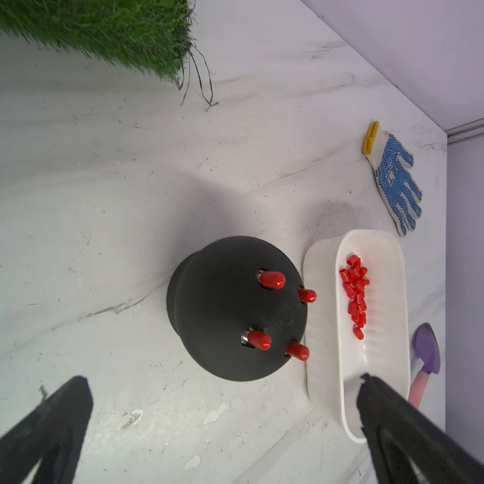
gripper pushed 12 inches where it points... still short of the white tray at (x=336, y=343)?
Nope.
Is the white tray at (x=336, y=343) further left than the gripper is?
Nope.
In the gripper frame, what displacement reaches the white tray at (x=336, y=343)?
4.9 inches to the right, 6.2 inches down, 6.7 inches forward.
